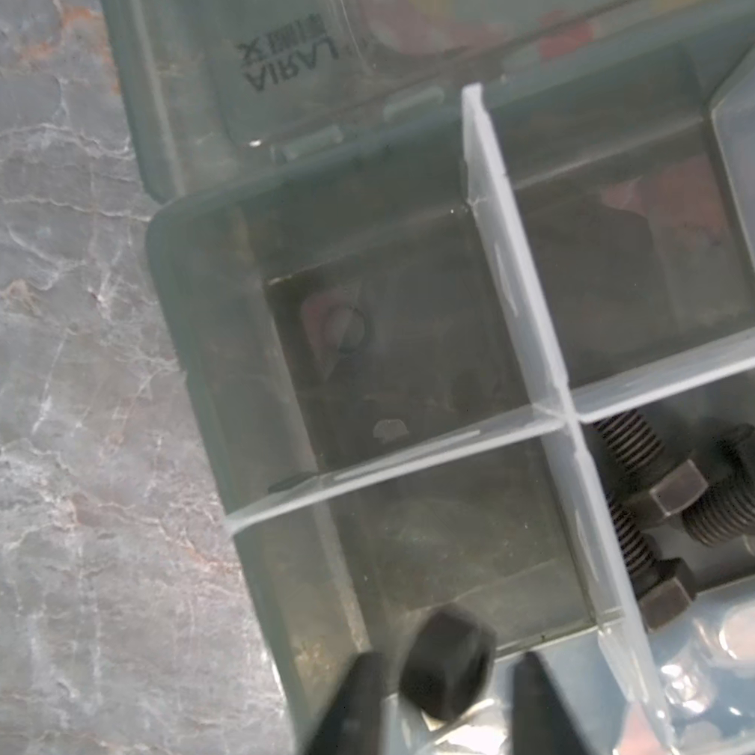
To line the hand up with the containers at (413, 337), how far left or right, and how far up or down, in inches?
left by 0.3; up by 1.4
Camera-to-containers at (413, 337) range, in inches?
6.0
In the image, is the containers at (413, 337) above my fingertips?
yes
